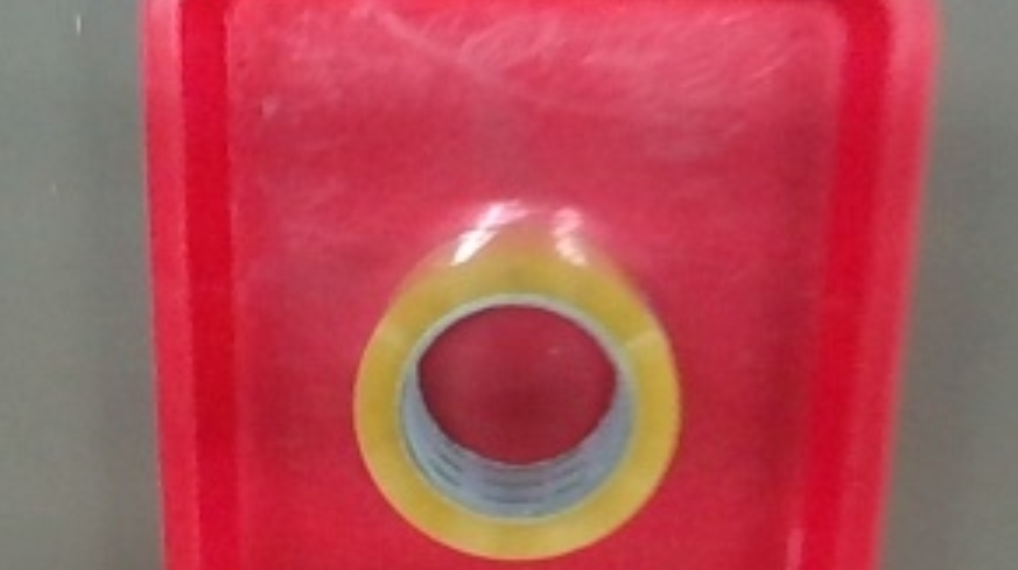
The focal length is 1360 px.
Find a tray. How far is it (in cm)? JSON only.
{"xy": [204, 386], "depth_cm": 50.0}
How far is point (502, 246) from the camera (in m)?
0.464
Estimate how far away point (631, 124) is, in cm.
48.7
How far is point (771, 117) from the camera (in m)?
0.483
